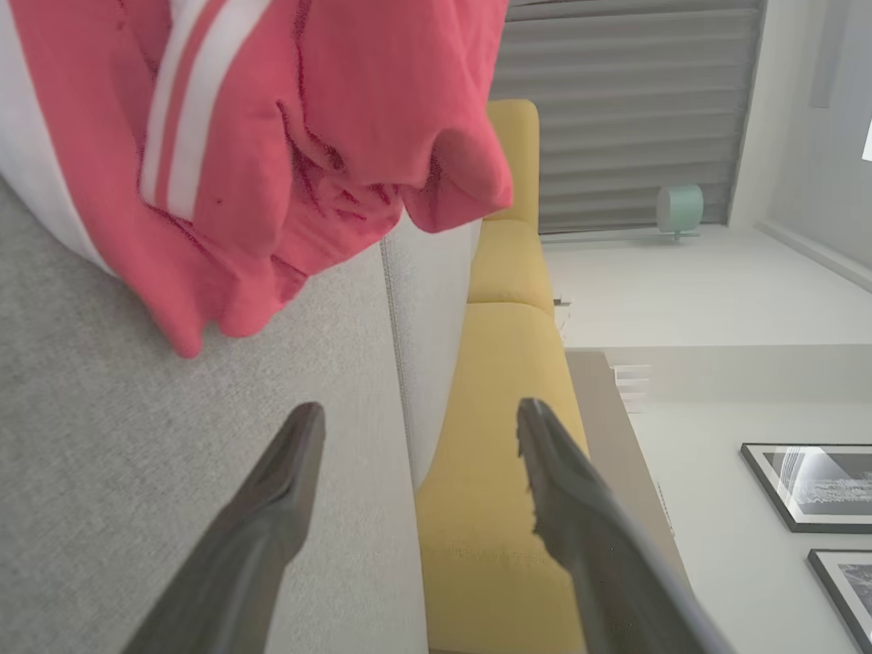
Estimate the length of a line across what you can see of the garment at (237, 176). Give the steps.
Real size ≈ 13.8 cm
Endpoints: (4, 176), (509, 176)
Size in the image = 509 − 4 = 505 px
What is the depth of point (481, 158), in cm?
15.0
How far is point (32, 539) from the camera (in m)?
0.117
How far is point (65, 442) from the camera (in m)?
0.125
